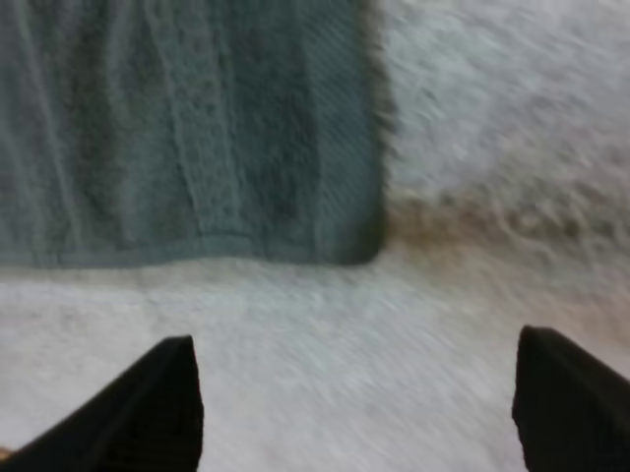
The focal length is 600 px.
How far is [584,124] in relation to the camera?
126 mm

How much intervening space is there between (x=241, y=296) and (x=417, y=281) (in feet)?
0.234

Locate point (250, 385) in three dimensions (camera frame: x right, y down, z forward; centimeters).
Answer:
(-2.7, 5.3, 22.4)

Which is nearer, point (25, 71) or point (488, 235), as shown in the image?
point (488, 235)

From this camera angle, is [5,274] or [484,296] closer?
[484,296]

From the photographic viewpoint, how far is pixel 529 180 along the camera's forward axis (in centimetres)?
13.6

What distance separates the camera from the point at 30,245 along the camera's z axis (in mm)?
283

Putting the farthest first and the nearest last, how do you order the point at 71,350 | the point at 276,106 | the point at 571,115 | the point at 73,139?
the point at 71,350 → the point at 73,139 → the point at 276,106 → the point at 571,115

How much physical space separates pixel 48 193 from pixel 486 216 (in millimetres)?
194

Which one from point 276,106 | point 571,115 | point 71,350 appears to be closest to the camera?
point 571,115

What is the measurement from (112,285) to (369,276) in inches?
5.21

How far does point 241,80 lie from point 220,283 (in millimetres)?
73

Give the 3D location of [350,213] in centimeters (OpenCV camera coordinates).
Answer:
(0.8, -0.9, 17.0)

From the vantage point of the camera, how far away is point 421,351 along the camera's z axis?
0.169 m

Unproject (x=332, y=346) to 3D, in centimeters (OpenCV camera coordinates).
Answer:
(0.3, 3.2, 19.1)

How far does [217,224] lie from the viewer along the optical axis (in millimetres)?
202

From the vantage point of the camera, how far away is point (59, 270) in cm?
28.1

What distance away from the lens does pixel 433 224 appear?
0.509ft

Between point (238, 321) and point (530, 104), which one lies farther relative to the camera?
point (238, 321)

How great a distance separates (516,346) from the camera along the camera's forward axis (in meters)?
0.155

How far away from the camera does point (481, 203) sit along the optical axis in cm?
14.5

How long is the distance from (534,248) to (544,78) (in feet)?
0.125

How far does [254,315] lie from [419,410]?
0.066m
